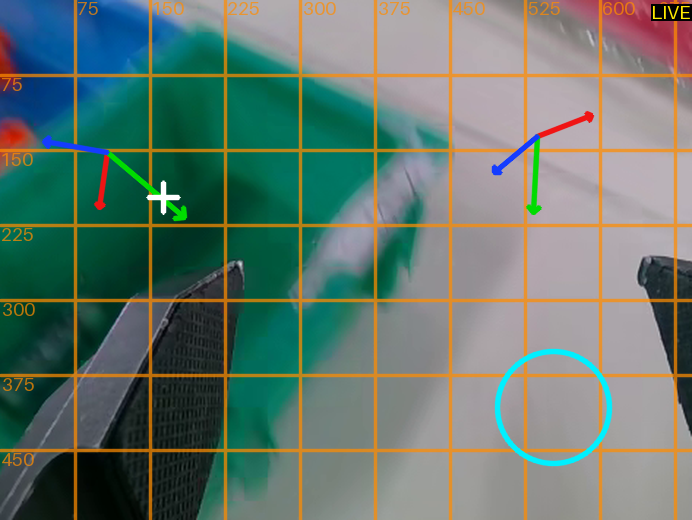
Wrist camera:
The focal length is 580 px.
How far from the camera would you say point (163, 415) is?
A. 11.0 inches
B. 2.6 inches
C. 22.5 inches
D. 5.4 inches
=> B. 2.6 inches
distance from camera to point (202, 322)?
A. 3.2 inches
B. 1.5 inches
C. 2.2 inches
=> A. 3.2 inches
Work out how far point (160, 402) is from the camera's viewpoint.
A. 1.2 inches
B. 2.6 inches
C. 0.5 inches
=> B. 2.6 inches
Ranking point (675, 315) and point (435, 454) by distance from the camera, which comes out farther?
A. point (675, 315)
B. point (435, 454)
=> B. point (435, 454)
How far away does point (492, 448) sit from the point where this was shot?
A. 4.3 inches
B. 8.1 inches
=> B. 8.1 inches
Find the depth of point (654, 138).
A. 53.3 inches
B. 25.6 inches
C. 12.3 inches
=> C. 12.3 inches
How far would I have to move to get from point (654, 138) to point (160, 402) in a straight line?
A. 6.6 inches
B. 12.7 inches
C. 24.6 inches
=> B. 12.7 inches
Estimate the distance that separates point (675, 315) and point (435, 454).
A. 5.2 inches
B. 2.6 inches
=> A. 5.2 inches
